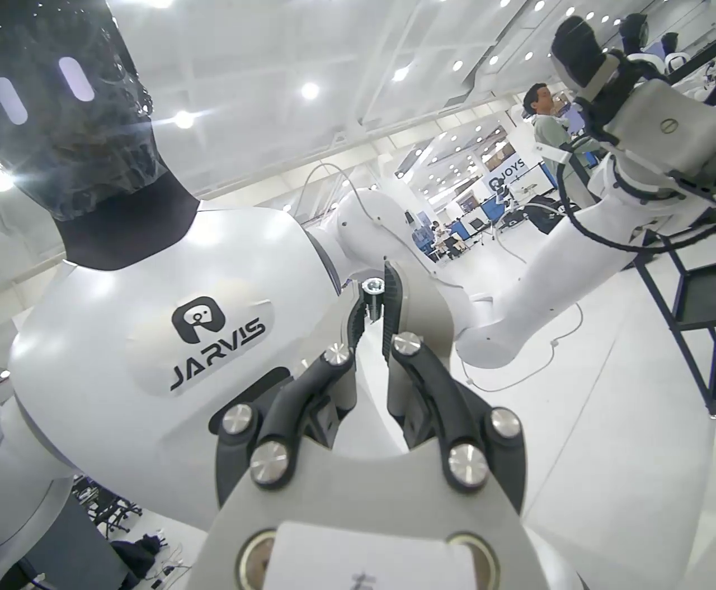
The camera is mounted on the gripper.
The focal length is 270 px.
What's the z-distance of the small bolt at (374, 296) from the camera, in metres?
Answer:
0.116
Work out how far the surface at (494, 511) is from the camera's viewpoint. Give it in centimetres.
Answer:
5.0
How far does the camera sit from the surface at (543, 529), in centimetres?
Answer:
91.9
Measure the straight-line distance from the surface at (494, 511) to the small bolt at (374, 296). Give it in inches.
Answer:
3.1
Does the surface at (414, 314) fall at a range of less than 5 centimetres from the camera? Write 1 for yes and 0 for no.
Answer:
0
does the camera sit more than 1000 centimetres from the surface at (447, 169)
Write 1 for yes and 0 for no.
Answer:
0
